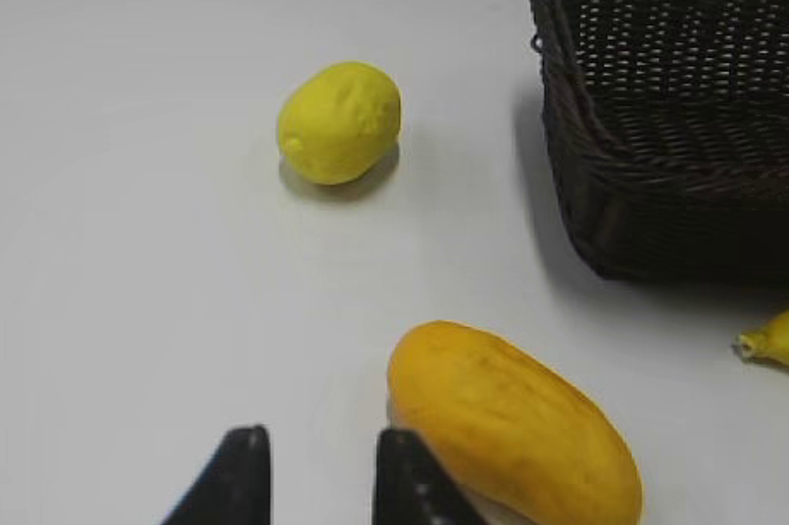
Horizontal direction for moving the fruit at 514,433 to the basket at 697,74? (left/right)
1) left 2) right
-> 2
Would the fruit at 514,433 turn out too wide for fingers spreading to 10 centimeters?
1) No 2) Yes
-> 1
Looking at the picture, is the basket at 697,74 down or up from the fruit at 514,433? Just say which.
1) up 2) down
-> 1
Moving the basket at 697,74 so it sits at the fruit at 514,433: farther from the camera, or closer to the camera?
1) farther 2) closer
-> 2
